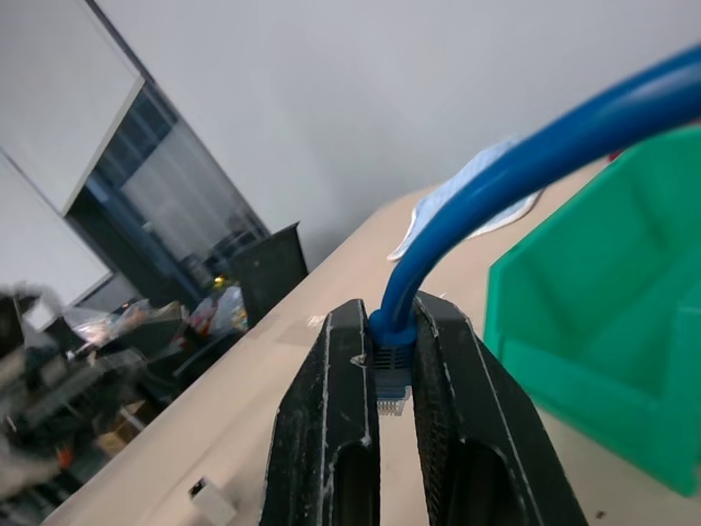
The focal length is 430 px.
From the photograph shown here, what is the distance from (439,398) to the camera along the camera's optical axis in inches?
2.53

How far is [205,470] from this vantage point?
42.3cm

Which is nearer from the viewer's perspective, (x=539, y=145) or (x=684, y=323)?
(x=539, y=145)

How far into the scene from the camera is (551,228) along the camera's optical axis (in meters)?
0.23

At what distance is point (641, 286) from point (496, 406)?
24.1 centimetres

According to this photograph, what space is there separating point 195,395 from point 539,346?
1.792 ft

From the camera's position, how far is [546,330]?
0.769 ft

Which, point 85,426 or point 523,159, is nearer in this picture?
point 523,159

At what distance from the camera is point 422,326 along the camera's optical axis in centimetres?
8.2

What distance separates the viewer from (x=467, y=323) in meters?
0.08

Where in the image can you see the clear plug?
[390,386]

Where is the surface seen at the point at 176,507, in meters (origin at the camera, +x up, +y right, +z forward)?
(-0.225, -0.153, 0.394)

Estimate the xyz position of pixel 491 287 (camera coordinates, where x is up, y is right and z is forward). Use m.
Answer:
(-0.013, 0.078, 0.229)

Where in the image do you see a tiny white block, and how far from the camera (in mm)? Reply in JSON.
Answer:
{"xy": [211, 500], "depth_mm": 315}

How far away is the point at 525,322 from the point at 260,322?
559 millimetres

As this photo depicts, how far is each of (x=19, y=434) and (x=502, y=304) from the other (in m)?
0.27

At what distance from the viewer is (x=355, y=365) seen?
0.07m

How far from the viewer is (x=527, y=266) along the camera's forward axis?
0.755 feet

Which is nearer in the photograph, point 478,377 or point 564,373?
point 478,377
